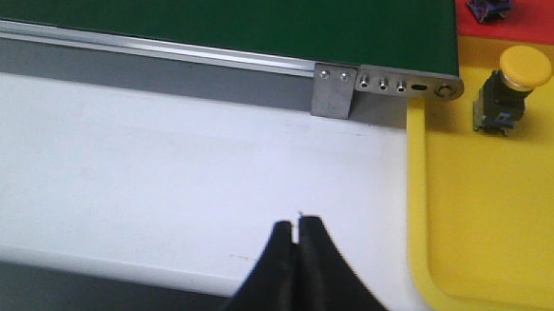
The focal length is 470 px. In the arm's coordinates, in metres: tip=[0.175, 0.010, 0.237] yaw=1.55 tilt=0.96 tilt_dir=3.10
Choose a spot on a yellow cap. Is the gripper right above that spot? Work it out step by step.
Yellow cap: at (525, 67)
Where the gripper would land: below the picture
Gap right in the picture ≈ 0.169 m
Gap up in the picture ≈ 0.192 m
Picture right, in the arm's axes = (cos(yaw), sin(yaw)) = (cos(1.55), sin(1.55)) = (0.021, 1.000)
Picture up, in the arm's axes = (-sin(yaw), cos(yaw)) = (-1.000, 0.021)
Move = gap right * picture right + gap up * picture up = 0.169 * (0.021, 1.000) + 0.192 * (-1.000, 0.021) = (-0.188, 0.173) m
Target = tip + move = (0.175, 0.010) + (-0.188, 0.173) = (-0.013, 0.183) m
Length of the move = sqrt((-0.188)^2 + 0.173^2) = 0.255 m
Lined up (within 0.02 m)? 0.255 >= 0.02, so no
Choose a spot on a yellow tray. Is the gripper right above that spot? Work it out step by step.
Yellow tray: at (504, 209)
Where the gripper would land: below the picture
Gap right in the picture ≈ 0.163 m
Gap up in the picture ≈ 0.113 m
Picture right, in the arm's axes = (cos(yaw), sin(yaw)) = (cos(1.55), sin(1.55)) = (0.021, 1.000)
Picture up, in the arm's axes = (-sin(yaw), cos(yaw)) = (-1.000, 0.021)
Move = gap right * picture right + gap up * picture up = 0.163 * (0.021, 1.000) + 0.113 * (-1.000, 0.021) = (-0.110, 0.165) m
Target = tip + move = (0.175, 0.010) + (-0.110, 0.165) = (0.065, 0.175) m
Length of the move = sqrt((-0.110)^2 + 0.165^2) = 0.198 m
Lined up (within 0.02 m)? 0.198 >= 0.02, so no
